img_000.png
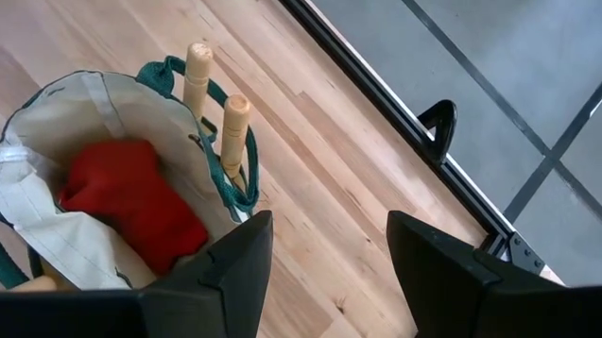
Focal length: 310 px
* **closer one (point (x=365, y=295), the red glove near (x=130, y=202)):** the red glove near (x=130, y=202)
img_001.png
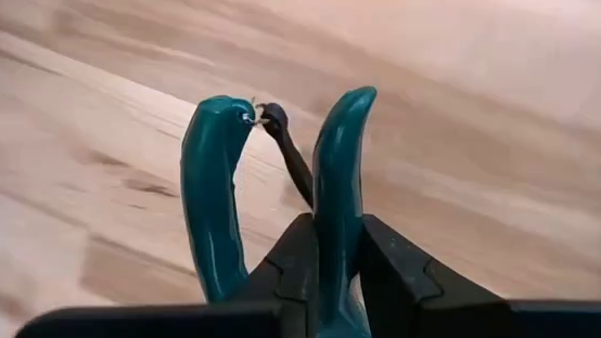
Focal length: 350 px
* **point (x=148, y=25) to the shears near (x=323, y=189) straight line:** 141 millimetres
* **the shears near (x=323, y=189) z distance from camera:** 89 millimetres
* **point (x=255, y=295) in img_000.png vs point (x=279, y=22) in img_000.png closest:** point (x=255, y=295) in img_000.png
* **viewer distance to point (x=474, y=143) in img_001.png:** 154 millimetres
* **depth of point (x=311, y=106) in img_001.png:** 166 millimetres
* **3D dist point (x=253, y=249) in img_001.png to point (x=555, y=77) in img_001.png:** 162 millimetres
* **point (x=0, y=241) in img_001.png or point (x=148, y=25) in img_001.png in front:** point (x=148, y=25) in img_001.png
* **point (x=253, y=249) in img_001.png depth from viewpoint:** 189 millimetres
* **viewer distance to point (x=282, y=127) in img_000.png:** 402 millimetres
